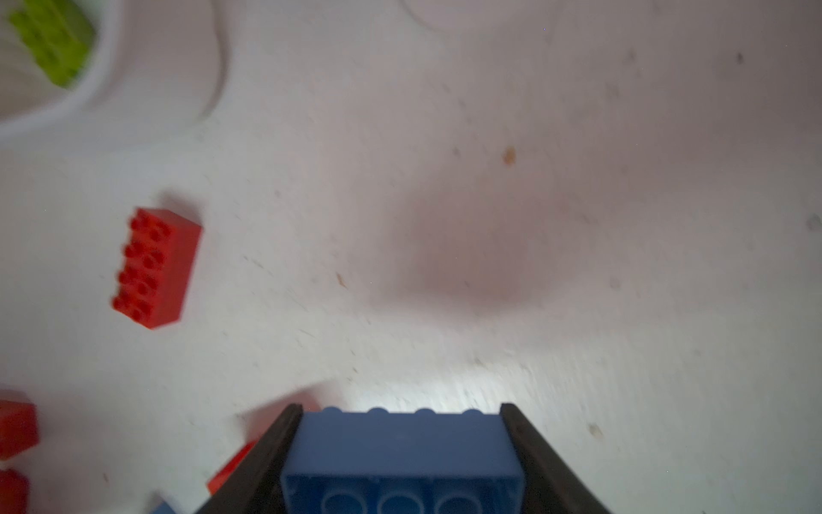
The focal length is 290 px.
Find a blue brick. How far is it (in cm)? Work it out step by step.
Position in the image: (375, 461)
Opposite edges: (286, 461), (518, 461)
Span in the image = 518 − 286 = 232 px
Physical span ≈ 5.7 cm
Distance = focal length × physical span ÷ span in the image = 290 × 5.7 ÷ 232 = 7.1 cm
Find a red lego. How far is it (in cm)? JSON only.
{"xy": [161, 249], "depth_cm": 17.1}
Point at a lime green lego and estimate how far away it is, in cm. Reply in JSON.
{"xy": [55, 31], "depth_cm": 16.9}
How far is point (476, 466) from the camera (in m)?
0.067
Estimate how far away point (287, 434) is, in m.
0.079
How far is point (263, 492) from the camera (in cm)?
6.5
